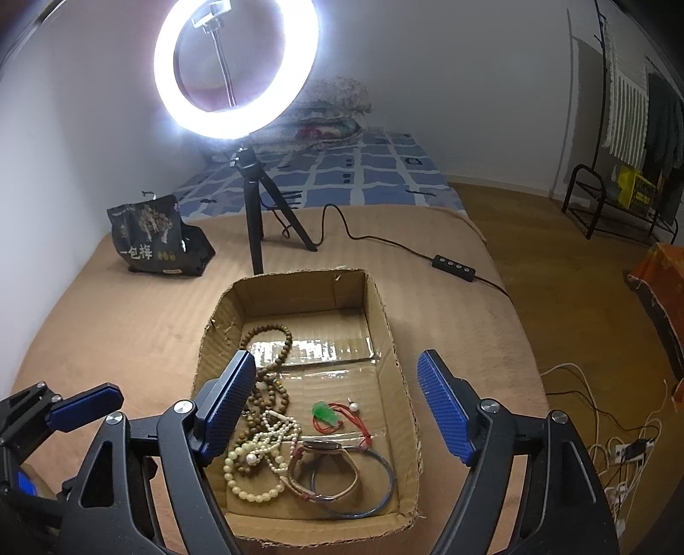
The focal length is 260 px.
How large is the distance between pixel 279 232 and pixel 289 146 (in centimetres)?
70.6

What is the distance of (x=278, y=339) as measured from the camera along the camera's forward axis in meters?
0.294

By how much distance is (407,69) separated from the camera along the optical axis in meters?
1.039

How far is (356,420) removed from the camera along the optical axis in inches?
8.65

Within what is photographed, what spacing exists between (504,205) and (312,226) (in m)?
1.312

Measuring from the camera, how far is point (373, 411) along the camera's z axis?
226mm

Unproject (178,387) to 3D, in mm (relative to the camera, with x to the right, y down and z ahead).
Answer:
(-188, 123, 254)

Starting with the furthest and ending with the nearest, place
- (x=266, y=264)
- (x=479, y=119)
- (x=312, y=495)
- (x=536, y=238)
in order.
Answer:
(x=479, y=119), (x=536, y=238), (x=266, y=264), (x=312, y=495)

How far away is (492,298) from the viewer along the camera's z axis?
0.328 meters

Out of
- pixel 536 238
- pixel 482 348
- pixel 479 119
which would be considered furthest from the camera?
pixel 479 119

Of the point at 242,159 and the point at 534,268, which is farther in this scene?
the point at 534,268

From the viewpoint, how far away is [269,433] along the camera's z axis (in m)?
0.208

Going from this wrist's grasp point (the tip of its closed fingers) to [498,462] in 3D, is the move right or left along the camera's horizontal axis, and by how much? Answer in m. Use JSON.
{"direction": "right", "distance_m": 0.041}

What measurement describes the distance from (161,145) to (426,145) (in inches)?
54.21

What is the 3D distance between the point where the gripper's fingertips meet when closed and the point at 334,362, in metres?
0.147

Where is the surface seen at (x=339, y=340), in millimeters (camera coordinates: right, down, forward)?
(3, 63, 288)

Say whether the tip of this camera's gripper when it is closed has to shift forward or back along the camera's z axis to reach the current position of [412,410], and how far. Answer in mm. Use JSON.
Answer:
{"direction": "forward", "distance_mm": 40}

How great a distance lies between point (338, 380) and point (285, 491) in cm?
12.5

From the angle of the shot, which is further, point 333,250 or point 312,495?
point 333,250

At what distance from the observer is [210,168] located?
998mm

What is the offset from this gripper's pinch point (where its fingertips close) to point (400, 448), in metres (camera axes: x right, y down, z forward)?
(0.050, 0.095, 0.047)

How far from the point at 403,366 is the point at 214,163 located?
118.7cm

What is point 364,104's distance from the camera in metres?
0.856

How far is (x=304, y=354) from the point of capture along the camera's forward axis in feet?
0.912

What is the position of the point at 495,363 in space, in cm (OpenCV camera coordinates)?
(18.2, 9.2, 25.3)

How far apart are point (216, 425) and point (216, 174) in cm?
104.0
